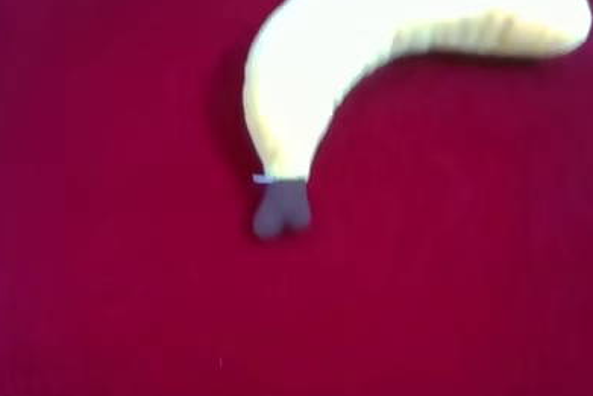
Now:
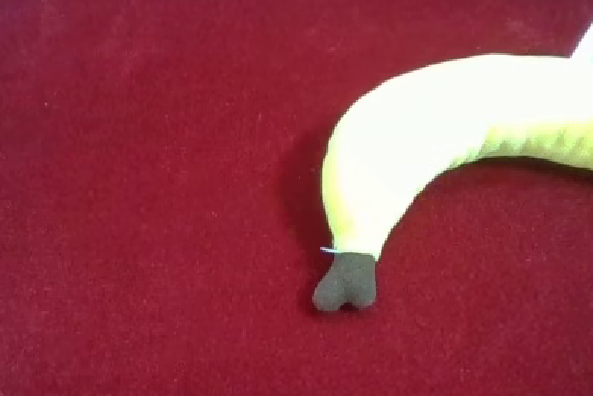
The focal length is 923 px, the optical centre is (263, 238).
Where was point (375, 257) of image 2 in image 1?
[305, 179]
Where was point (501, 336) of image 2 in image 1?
[429, 233]
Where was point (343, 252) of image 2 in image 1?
[275, 181]
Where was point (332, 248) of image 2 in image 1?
[264, 175]
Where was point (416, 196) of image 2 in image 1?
[335, 110]
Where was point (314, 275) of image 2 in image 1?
[251, 203]
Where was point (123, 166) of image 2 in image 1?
[48, 115]
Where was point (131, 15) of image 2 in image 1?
out of view
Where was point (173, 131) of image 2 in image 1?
[91, 70]
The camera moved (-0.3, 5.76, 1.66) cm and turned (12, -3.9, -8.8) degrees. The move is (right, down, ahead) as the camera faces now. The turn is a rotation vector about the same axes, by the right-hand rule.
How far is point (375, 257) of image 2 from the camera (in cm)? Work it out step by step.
Same point in image 1: (305, 179)
Lens distortion: small
Corrected for the turn = (305, 179) rotated by (-12, 3.9, 8.8) degrees = (363, 385)
Shift in y = 385 − 257 = 128 px
Pixels from centre = 385 − 238 = 147 px
Depth = (focal length × move down − pixels from centre × move ahead) ÷ shift = (923 × 5.76 − 147 × 1.66) ÷ 128 = (5316.48 − 244.02) ÷ 128 = 5072.46 ÷ 128 = 39.6 cm
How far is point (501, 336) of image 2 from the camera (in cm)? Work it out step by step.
Same point in image 1: (429, 233)
Lens distortion: small
Corrected for the turn = (429, 233) rotated by (-12, 3.9, 8.8) degrees = (483, 461)
Shift in y = 461 − 336 = 125 px
Pixels from centre = 461 − 238 = 223 px
Depth = (focal length × move down − pixels from centre × move ahead) ÷ shift = (923 × 5.76 − 223 × 1.66) ÷ 125 = (5316.48 − 370.18) ÷ 125 = 4946.3 ÷ 125 = 39.6 cm
